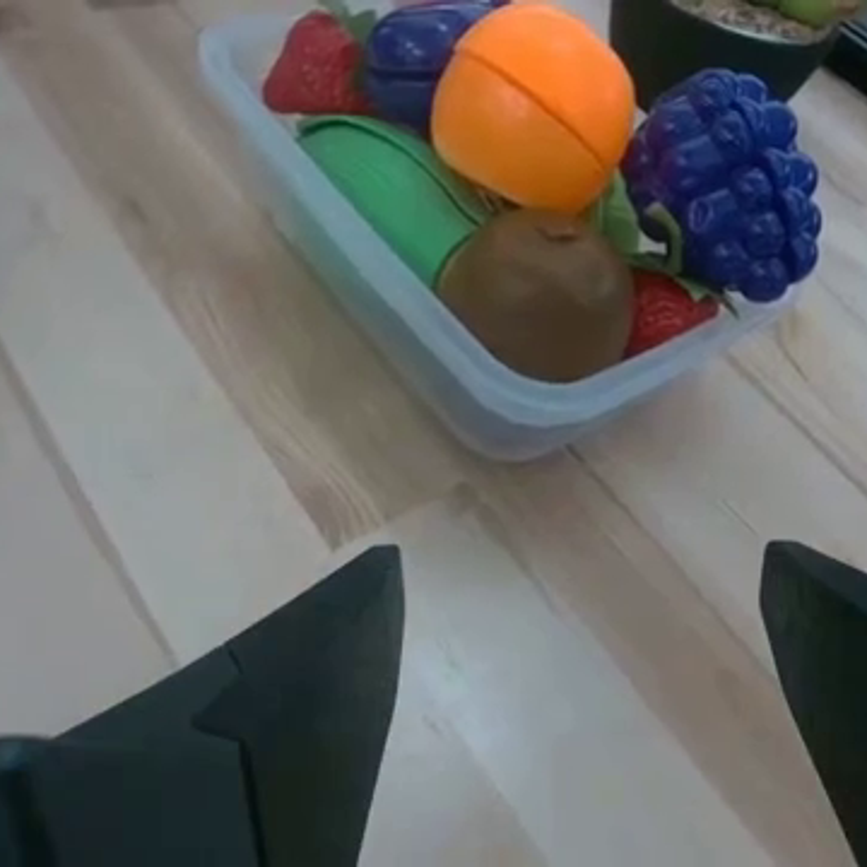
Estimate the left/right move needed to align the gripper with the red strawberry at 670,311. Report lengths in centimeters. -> Approximately 3.2 centimeters to the right.
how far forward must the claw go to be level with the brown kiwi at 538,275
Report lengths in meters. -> Looks like 0.091 meters.
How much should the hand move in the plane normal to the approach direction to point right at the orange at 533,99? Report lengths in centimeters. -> Shift 0.5 centimeters to the left and 6.6 centimeters up.
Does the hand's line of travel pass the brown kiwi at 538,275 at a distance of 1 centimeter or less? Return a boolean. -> False
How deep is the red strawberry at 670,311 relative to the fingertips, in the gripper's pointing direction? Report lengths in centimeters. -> 11.2 centimeters ahead.
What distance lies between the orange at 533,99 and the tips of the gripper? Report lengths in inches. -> The orange at 533,99 is 5.0 inches away.
